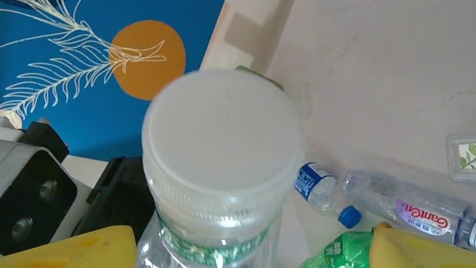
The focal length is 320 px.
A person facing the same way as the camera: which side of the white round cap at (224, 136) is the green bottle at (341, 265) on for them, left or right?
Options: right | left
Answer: right
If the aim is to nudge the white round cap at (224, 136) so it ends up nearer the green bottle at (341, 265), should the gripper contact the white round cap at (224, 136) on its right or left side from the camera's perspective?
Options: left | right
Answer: left
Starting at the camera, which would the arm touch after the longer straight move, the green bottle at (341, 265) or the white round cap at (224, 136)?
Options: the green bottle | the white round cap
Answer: the green bottle
